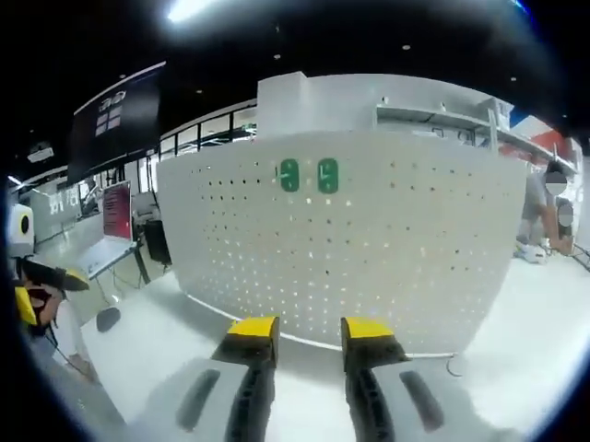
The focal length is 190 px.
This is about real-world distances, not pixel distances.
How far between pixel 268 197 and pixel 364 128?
2.565m

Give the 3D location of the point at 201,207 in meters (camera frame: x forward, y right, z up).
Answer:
(0.324, -0.195, 0.034)

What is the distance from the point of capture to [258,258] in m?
0.309

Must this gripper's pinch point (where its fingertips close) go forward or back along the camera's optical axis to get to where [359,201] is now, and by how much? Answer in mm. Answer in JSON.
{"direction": "forward", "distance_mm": 102}

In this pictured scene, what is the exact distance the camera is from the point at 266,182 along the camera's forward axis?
263 millimetres

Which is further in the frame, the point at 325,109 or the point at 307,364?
the point at 325,109

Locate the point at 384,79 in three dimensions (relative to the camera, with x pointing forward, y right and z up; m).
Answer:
(1.973, 1.080, 2.028)

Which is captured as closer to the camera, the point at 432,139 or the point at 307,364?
the point at 432,139

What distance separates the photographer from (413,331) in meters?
0.255

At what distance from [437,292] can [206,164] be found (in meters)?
0.421

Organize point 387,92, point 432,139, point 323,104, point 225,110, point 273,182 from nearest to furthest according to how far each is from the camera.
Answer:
point 432,139 → point 273,182 → point 387,92 → point 323,104 → point 225,110

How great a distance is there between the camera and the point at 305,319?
0.317 metres

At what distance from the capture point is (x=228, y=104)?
324.5cm

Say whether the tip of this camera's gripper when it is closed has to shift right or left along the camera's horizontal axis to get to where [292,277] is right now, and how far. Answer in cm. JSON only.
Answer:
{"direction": "left", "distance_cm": 3.3}

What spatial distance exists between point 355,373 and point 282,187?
23.3 centimetres

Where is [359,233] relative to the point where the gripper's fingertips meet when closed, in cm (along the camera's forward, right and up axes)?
(11.3, 5.6, 4.6)

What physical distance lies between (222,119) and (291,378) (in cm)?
459.4

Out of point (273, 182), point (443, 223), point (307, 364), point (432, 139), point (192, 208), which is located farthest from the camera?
point (192, 208)

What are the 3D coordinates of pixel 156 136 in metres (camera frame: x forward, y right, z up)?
(0.426, -0.470, 0.280)

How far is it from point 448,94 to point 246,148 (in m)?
3.031

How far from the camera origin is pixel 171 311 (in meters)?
0.384

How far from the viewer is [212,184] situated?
0.298 metres

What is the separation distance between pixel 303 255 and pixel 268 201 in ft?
0.302

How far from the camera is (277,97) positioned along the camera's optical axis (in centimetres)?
238.1

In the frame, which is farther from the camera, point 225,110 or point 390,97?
point 225,110

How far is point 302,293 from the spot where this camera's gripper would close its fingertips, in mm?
181

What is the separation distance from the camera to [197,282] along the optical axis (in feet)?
1.325
